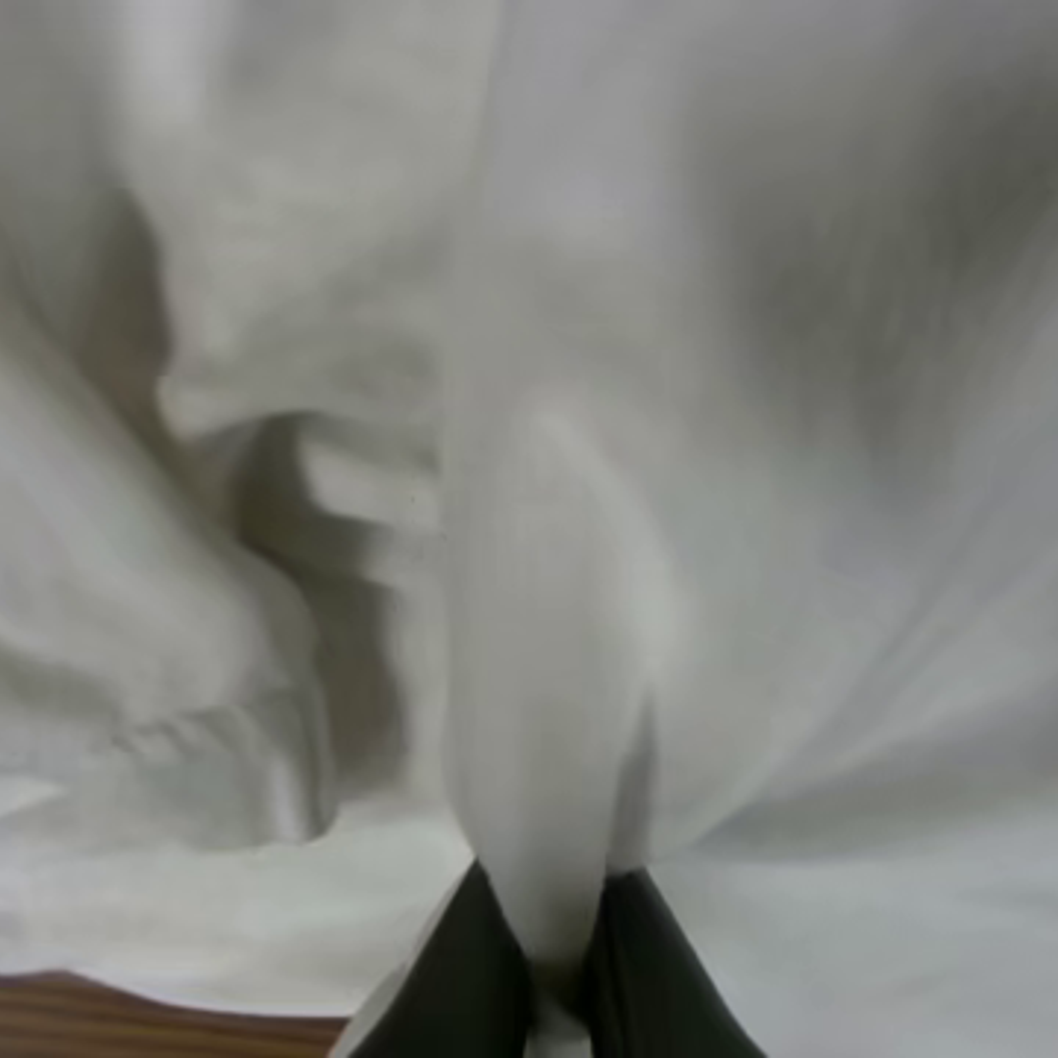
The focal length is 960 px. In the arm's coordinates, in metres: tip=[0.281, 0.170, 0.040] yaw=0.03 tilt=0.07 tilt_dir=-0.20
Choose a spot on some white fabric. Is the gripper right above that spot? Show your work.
White fabric: pixel (912, 368)
Where the gripper would land: (552, 646)
Offset right in the image ≈ 0.046 m
Offset up in the image ≈ 0.039 m
Image right, in the arm's axes = (cos(yaw), sin(yaw)) = (cos(0.03), sin(0.03)) = (1.000, 0.030)
Image up, in the arm's axes = (-sin(yaw), cos(yaw)) = (-0.030, 1.000)
Move = offset right × image right + offset up × image up = 0.046 × (1.000, 0.030) + 0.039 × (-0.030, 1.000) = (0.045, 0.040) m
Goal = tip + move = (0.281, 0.170) + (0.045, 0.040) = (0.326, 0.210) m
Distance to move = √(0.045² + 0.040²) = 0.060 m
Lined up (within 0.02 m)? 0.060 ≥ 0.02, so no
